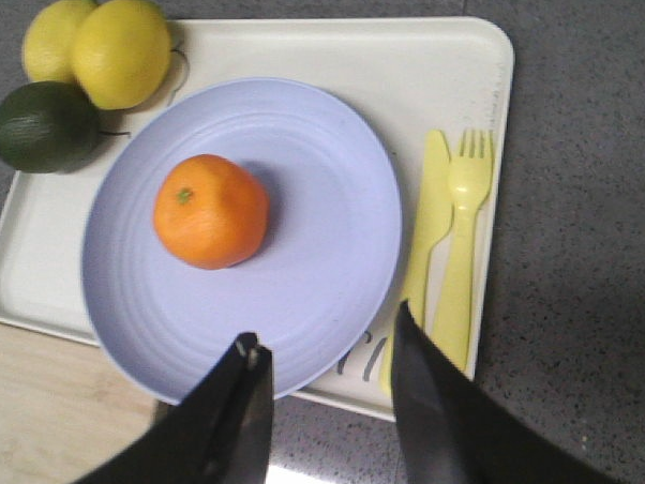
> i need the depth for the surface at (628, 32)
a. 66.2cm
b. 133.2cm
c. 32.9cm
c.
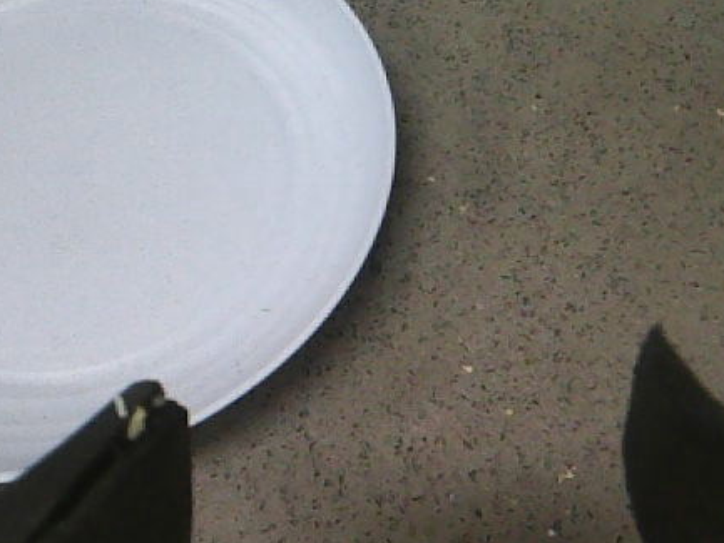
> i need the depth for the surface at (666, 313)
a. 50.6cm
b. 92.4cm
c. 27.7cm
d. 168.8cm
c.
